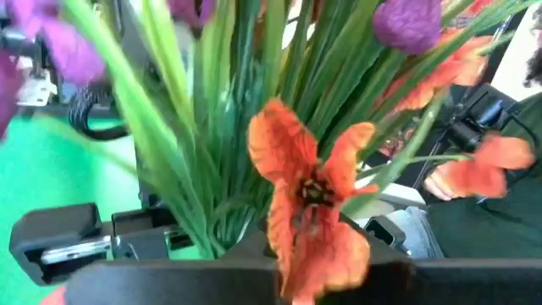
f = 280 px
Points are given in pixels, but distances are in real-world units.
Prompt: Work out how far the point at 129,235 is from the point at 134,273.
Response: Estimated: 14.2 cm.

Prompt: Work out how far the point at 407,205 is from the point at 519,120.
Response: Estimated: 42.0 cm.

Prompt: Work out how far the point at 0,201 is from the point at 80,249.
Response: Estimated: 24.7 cm.

